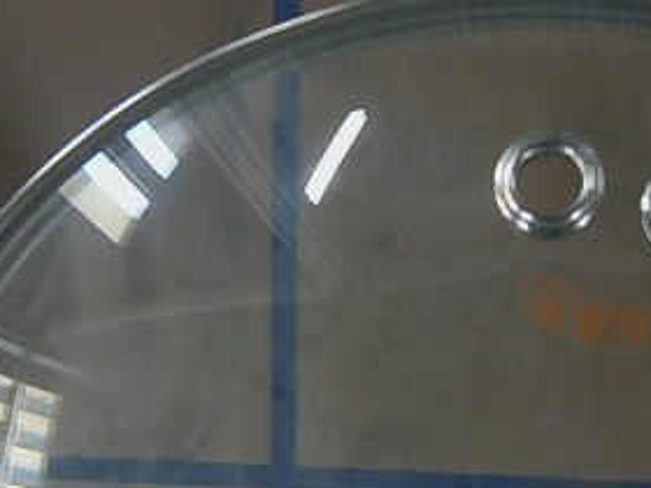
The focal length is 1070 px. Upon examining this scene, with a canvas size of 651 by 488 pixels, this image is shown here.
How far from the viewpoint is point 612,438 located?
0.362 meters

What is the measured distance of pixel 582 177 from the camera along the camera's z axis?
0.748ft

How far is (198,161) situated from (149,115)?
14 mm

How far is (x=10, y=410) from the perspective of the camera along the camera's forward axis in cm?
22.2

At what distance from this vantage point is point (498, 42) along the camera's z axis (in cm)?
19.9

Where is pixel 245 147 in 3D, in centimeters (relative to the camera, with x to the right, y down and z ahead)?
(-1.5, -1.8, 21.2)

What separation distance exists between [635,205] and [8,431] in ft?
0.465

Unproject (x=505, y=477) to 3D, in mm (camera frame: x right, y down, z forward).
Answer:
(64, 84, 376)

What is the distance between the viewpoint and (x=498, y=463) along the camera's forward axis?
372 millimetres

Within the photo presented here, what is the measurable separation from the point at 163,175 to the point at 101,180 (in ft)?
0.039

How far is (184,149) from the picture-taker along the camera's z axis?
8.27 inches

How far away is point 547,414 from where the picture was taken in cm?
35.2

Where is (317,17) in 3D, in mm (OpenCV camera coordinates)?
(-1, -40, 196)

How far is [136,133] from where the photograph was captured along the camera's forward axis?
206mm

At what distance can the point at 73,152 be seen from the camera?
20.5cm
